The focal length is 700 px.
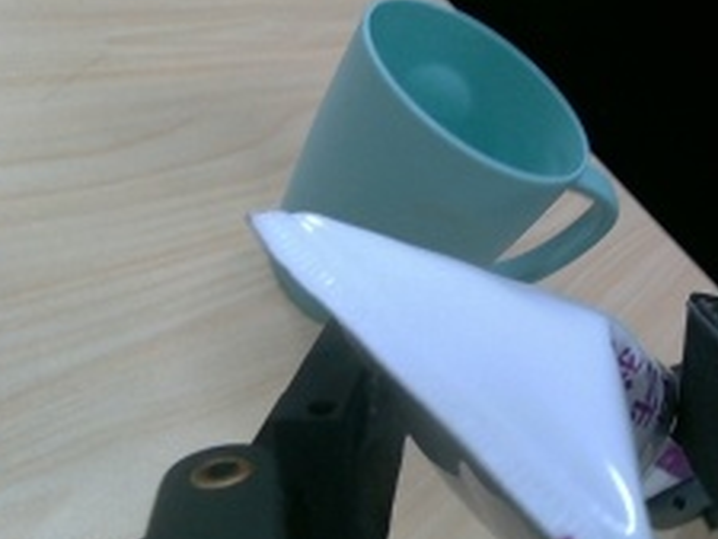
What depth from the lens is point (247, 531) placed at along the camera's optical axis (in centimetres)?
6.2

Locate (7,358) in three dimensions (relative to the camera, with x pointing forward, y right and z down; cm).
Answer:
(21.1, -9.6, 2.5)

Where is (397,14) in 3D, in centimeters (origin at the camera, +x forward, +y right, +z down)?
(24.4, 1.4, -8.8)

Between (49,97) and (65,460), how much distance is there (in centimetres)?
14.6

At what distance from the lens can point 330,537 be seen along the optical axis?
0.254ft

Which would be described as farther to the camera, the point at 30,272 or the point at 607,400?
the point at 30,272

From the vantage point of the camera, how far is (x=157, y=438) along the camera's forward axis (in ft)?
0.699

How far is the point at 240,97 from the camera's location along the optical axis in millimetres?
335

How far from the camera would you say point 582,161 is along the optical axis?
0.745 feet

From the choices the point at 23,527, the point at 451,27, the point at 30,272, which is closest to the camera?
the point at 23,527

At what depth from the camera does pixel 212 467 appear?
0.236 ft

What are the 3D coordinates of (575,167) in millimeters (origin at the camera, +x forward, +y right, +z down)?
(228, 74, -35)

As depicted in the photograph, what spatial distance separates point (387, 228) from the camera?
224 mm

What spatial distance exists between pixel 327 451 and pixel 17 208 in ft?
0.664

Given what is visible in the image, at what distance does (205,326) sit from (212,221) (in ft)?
0.163

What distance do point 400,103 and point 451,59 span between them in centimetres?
7.9

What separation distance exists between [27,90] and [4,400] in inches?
5.04

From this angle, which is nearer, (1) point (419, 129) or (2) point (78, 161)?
(1) point (419, 129)

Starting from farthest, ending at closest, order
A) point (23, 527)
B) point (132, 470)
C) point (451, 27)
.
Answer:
point (451, 27) > point (132, 470) > point (23, 527)

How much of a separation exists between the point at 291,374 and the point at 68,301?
0.072 metres

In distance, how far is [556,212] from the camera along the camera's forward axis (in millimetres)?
398

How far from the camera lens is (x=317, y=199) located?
9.36 inches

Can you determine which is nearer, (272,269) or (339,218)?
(339,218)
